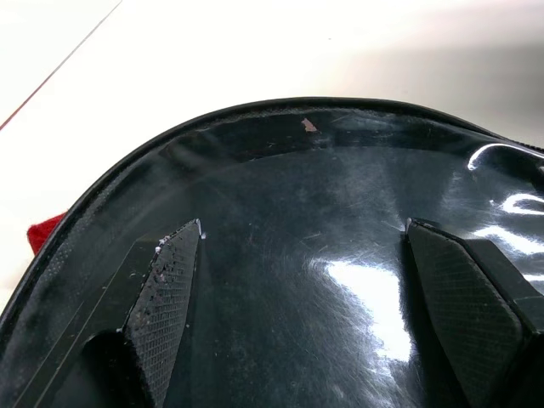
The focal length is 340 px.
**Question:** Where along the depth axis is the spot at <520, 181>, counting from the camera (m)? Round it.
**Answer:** 0.11 metres

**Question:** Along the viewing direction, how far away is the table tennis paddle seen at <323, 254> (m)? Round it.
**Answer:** 0.10 metres

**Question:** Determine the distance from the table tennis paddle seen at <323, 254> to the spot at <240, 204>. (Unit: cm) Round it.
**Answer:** 3 centimetres

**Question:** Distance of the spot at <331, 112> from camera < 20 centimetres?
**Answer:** Yes

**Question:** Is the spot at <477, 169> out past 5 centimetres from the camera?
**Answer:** Yes

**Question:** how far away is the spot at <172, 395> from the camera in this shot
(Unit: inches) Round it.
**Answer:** 3 inches

